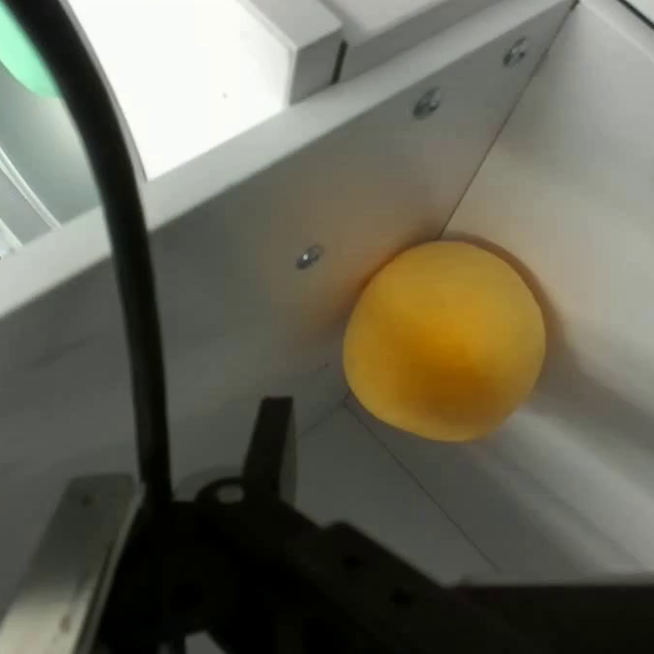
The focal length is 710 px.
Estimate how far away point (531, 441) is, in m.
0.29
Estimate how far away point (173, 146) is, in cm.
18.4
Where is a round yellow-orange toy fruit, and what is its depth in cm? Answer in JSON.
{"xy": [444, 340], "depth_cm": 22.1}
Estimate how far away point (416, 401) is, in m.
0.23
